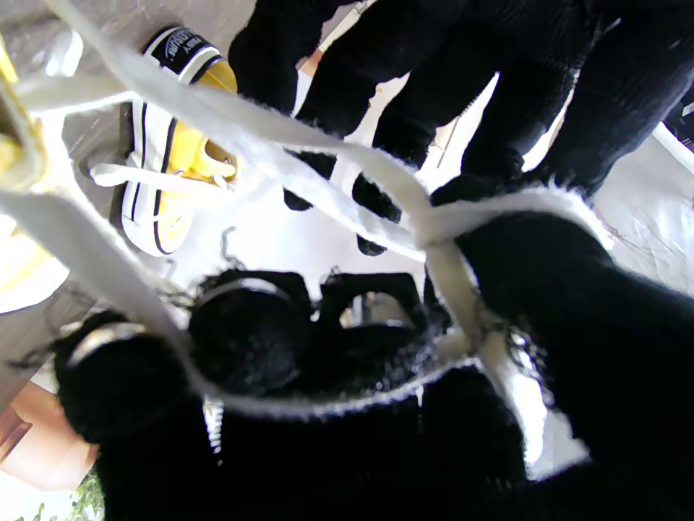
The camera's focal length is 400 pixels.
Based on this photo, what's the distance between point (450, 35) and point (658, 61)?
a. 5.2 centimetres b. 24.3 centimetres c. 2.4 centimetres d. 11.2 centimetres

a

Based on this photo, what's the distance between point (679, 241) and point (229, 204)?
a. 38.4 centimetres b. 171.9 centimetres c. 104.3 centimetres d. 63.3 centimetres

c

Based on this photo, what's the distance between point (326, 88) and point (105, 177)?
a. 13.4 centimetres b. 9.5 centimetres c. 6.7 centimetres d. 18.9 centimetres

d

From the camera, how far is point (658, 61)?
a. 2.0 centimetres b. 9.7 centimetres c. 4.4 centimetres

b

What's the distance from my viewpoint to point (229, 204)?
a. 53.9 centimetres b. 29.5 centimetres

a

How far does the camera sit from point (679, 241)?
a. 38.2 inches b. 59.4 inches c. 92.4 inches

a

